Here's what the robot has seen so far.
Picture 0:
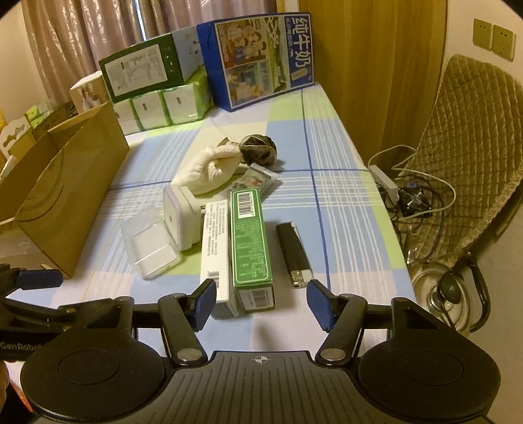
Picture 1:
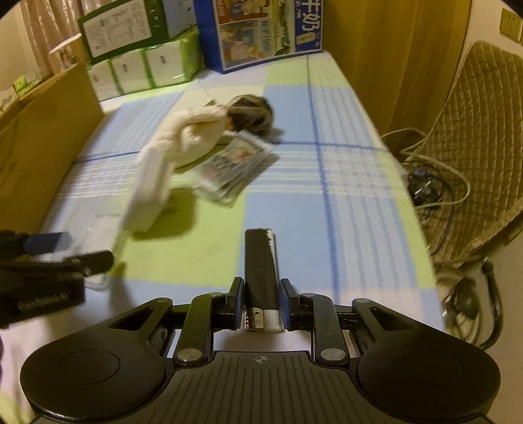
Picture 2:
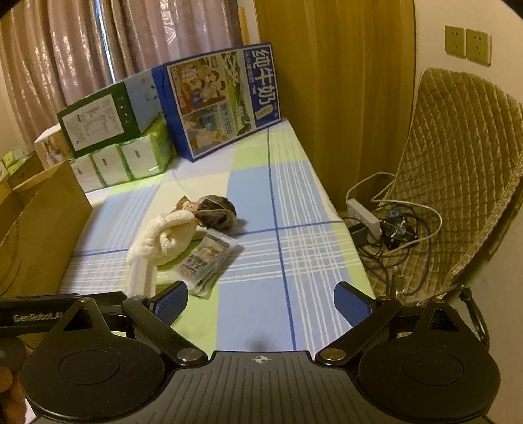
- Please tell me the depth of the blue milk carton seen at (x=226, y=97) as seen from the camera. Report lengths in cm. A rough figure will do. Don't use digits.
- Forty-eight centimetres.
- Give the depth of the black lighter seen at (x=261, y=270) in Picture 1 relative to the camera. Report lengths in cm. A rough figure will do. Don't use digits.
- Fifteen centimetres.
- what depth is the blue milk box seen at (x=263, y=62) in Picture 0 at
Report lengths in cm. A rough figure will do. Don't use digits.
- Forty-eight centimetres.
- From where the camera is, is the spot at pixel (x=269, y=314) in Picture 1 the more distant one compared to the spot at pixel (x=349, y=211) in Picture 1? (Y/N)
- N.
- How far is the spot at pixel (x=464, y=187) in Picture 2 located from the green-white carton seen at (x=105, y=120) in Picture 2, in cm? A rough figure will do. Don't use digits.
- Eighty-three centimetres.
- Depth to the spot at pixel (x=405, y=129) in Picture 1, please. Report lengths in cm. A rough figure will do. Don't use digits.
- Seventy centimetres.
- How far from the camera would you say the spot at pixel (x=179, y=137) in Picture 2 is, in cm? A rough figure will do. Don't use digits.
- Forty-nine centimetres.
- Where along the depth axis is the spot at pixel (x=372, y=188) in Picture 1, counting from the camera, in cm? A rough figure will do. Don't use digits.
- Twenty-three centimetres.
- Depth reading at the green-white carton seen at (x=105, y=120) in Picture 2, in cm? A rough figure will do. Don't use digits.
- Forty centimetres.
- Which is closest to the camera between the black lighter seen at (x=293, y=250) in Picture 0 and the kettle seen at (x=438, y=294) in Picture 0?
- The black lighter.
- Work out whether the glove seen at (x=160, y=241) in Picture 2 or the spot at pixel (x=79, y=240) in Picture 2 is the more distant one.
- The spot at pixel (x=79, y=240) in Picture 2.
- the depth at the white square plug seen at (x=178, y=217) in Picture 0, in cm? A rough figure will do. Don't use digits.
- Twenty-five centimetres.
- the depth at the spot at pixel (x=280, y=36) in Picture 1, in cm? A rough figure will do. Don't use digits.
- Forty-one centimetres.
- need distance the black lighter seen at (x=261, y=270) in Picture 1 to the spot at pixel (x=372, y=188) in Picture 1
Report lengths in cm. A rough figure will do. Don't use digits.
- Fifteen centimetres.
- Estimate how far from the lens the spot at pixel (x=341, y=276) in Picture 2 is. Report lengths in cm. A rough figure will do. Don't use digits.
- Twenty-six centimetres.
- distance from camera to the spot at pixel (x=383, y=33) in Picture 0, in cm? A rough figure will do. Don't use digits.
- Forty-nine centimetres.
